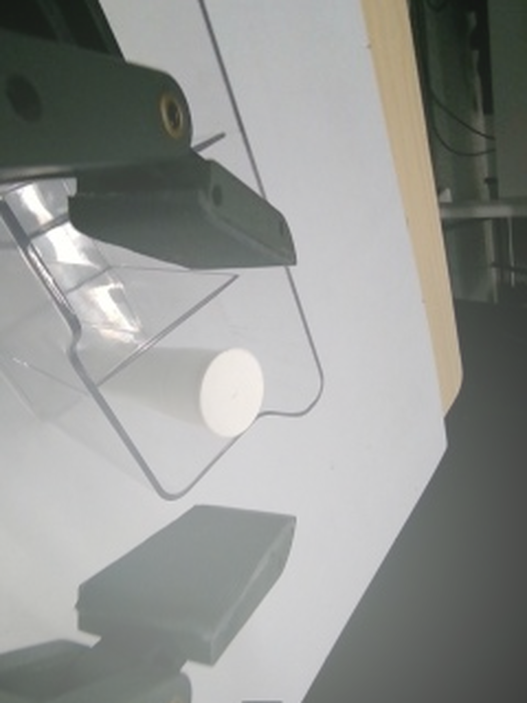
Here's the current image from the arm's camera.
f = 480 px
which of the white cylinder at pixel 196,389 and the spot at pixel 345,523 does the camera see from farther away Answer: the spot at pixel 345,523
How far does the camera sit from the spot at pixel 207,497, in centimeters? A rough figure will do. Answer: roughly 27 cm
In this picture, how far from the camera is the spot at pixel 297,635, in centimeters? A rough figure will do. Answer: roughly 36 cm
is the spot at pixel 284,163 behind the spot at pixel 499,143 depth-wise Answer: no
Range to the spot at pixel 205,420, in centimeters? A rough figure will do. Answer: roughly 15 cm
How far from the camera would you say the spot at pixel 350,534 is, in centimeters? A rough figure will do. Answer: roughly 40 cm
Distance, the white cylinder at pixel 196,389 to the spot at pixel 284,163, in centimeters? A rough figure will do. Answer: roughly 18 cm
